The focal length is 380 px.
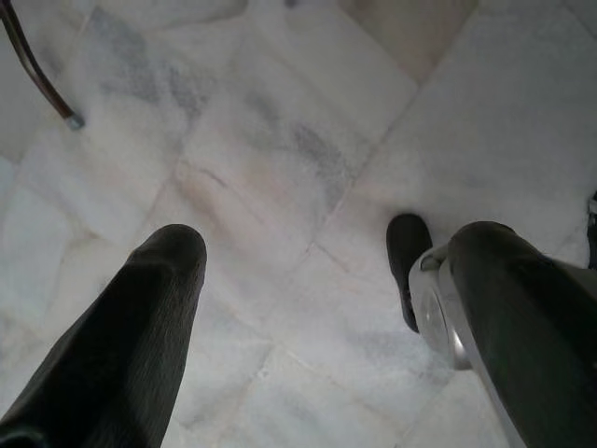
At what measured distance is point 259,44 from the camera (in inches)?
23.69

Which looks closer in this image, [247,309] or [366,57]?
[366,57]

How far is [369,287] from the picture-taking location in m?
0.609

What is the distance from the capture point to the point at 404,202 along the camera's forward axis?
588 millimetres

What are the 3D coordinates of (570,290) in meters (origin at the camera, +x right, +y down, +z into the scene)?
(0.048, 0.012, 0.067)

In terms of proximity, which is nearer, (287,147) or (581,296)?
(581,296)

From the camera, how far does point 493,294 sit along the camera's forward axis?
80mm

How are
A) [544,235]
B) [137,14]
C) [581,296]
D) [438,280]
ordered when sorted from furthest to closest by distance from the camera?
[137,14] → [544,235] → [438,280] → [581,296]

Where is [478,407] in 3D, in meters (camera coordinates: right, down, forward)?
(0.284, 0.296, 0.605)

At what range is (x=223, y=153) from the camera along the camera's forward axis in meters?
0.619

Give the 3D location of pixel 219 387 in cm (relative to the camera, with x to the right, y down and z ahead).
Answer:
(-14.4, 29.0, 66.6)

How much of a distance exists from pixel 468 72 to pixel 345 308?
40.7 centimetres

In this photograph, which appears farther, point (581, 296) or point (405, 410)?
point (405, 410)

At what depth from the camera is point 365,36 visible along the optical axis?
58.0 centimetres

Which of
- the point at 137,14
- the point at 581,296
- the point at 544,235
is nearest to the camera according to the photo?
the point at 581,296

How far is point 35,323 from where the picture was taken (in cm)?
71.5

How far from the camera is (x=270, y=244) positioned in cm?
62.5

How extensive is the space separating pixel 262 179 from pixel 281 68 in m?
0.176

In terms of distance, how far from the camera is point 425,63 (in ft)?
1.876

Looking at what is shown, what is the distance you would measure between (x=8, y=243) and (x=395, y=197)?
0.703 metres

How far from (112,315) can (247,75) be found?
59.5 centimetres

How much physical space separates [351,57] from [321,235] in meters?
0.282

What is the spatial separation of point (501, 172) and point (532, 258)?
1.820 ft
